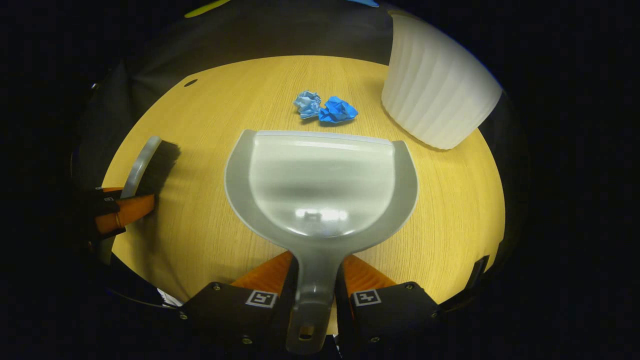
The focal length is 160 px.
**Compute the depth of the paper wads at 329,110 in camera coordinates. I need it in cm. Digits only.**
19.5

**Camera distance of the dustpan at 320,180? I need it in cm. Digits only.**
16.8

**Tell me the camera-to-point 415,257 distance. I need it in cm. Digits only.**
15.5

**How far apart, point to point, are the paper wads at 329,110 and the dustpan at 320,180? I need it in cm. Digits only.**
11.6

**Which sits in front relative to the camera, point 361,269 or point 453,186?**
point 361,269

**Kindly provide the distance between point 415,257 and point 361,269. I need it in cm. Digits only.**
9.6

